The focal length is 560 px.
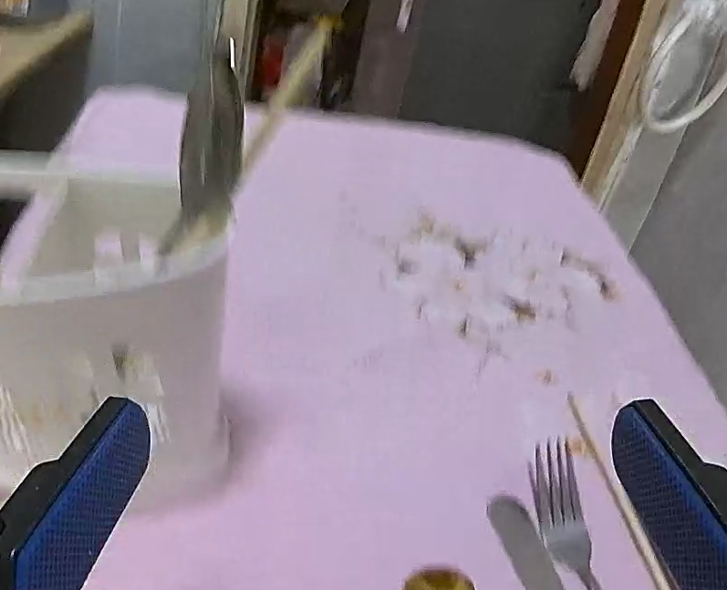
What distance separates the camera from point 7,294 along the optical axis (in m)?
0.136

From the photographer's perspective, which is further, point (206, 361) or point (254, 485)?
point (254, 485)

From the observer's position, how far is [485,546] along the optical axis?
0.234 meters

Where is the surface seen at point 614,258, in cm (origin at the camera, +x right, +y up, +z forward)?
(21.4, 2.8, 44.7)

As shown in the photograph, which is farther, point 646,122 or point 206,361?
point 646,122

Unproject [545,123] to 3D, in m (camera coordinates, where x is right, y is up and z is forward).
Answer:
(0.463, 0.429, 1.323)

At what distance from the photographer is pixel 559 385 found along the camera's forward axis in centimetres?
31.9

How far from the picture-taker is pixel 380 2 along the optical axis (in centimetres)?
138.7

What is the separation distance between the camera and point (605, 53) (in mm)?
954

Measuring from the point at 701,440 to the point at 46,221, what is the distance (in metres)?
0.364

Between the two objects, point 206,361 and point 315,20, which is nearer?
point 206,361

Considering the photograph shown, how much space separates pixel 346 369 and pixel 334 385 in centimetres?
1.4

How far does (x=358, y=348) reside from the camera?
31.9 cm

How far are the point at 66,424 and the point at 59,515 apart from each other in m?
0.120

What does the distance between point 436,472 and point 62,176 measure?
0.211 meters

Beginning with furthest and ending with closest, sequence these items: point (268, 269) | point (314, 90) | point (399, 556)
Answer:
point (314, 90), point (268, 269), point (399, 556)

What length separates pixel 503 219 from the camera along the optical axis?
0.462 m

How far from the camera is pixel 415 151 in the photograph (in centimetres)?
51.6

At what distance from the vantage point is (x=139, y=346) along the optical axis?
165 millimetres

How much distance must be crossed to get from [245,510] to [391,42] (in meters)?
1.297

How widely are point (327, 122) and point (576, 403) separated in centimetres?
35.2

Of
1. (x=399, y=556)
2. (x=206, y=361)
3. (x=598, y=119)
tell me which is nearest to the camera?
(x=206, y=361)

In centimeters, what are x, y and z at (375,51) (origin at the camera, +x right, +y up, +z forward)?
(3.0, 66.3, 143.3)
